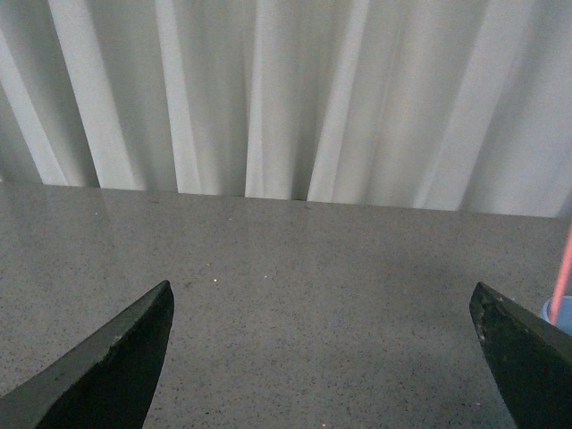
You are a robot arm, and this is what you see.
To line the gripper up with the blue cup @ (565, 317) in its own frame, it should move 10.1 in to the right and 7.1 in down.
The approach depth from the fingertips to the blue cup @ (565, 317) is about 6.6 in.
